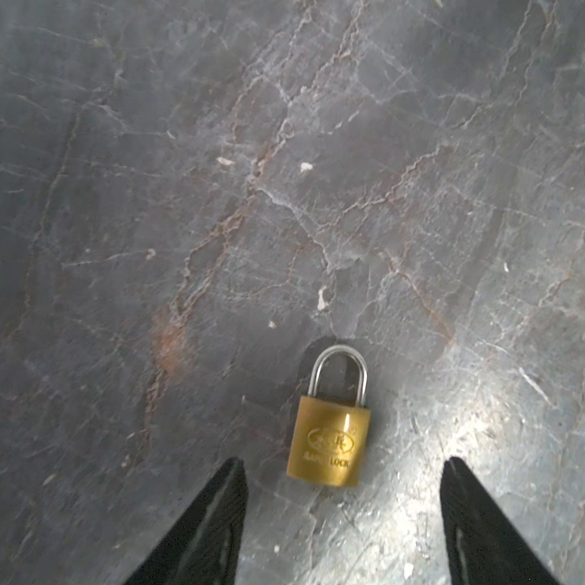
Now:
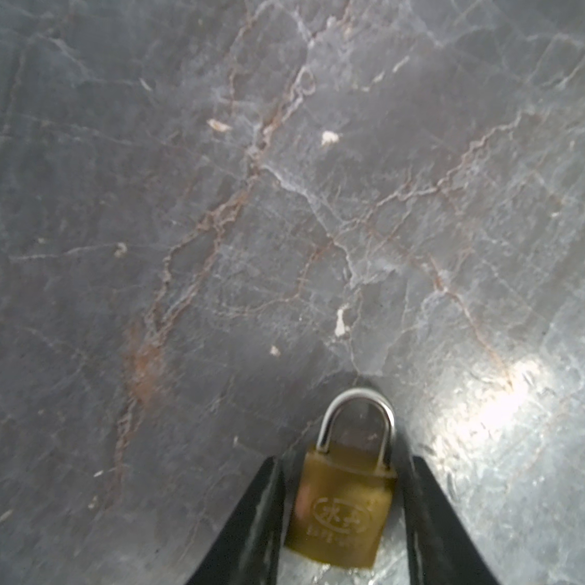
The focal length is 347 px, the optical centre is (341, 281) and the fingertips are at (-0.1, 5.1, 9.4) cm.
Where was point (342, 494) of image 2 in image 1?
[330, 425]
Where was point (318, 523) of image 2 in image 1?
[312, 449]
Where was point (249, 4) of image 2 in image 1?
[245, 79]
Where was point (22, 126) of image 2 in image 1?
[75, 166]
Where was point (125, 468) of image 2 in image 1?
[153, 429]
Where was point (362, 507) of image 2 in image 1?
[346, 433]
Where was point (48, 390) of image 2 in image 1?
[90, 368]
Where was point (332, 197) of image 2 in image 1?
[310, 208]
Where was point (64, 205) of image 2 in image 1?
[107, 222]
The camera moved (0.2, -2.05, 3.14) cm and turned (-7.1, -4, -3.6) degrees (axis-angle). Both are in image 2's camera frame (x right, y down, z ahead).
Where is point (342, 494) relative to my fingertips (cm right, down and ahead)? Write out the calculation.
In image 1: (330, 425)
Lens distortion: small
With the camera's turn undone = (330, 425) rotated by (7.1, 4, 3.6) degrees = (347, 377)
Disparity in y = 377 - 494 = -117 px
Pixels from centre = 377 - 281 = 96 px
Depth = (focal length · move down - pixels from centre · move ahead) / disparity = (347 · (-2.05) - 96 · 3.14) / (-117) = (-711.35 - 301.44) / (-117) = -1012.79 / (-117) = 8.7 cm
Right of the camera ≈ 0.0 cm
Down from the camera ≈ 5.0 cm
From the fingertips = (right, down, depth) - fingertips = (0.0, 5.0, 8.7) - (-0.1, 5.1, 9.4) = (0.1, -0.1, -0.7) cm
Is that point where the fingertips would close? yes
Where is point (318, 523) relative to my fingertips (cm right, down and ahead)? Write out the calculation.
In image 1: (312, 449)
Lens distortion: small
With the camera's turn undone = (312, 449) rotated by (7.1, 4, 3.6) degrees = (329, 397)
Disparity in y = 397 - 523 = -126 px
Pixels from centre = 397 - 281 = 116 px
Depth = (focal length · move down - pixels from centre · move ahead) / disparity = (347 · (-2.05) - 116 · 3.14) / (-126) = (-711.35 - 364.24) / (-126) = -1075.59 / (-126) = 8.5 cm
Right of the camera ≈ -0.6 cm
Down from the camera ≈ 5.6 cm
From the fingertips = (right, down, depth) - fingertips = (-0.6, 5.6, 8.5) - (-0.1, 5.1, 9.4) = (-0.5, 0.5, -0.9) cm
Is that point where the fingertips would close? yes
